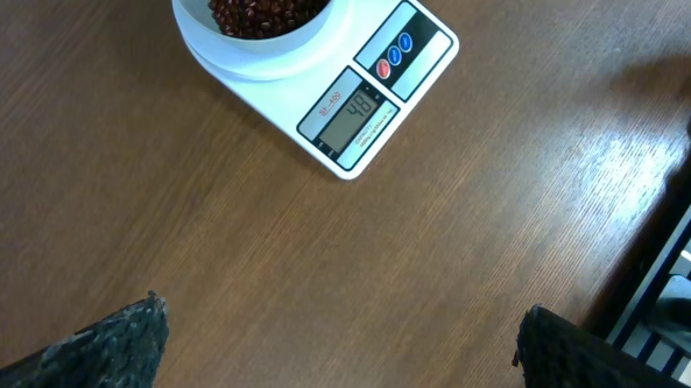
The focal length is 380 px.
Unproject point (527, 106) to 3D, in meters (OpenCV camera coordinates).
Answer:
(0.156, -0.075, 0.321)

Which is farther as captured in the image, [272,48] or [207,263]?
[207,263]

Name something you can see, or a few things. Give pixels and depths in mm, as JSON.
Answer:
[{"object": "scale", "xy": [372, 91], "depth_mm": 304}]

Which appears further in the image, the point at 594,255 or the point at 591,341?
the point at 594,255

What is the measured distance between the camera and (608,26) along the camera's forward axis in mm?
327

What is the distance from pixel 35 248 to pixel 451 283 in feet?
1.133

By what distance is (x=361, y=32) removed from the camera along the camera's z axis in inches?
11.98

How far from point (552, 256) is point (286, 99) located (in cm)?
25.2

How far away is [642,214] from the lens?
12.27 inches

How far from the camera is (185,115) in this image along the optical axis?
1.060ft

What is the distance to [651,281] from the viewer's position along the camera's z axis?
0.956ft

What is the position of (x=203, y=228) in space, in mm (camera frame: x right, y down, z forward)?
(-117, 29, 314)

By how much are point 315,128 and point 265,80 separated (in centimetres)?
5.4

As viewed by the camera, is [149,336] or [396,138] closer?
[149,336]

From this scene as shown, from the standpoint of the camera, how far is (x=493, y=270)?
0.308 m

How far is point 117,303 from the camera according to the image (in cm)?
30.9

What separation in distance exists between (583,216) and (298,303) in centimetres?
24.6

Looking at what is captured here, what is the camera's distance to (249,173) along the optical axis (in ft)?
1.042
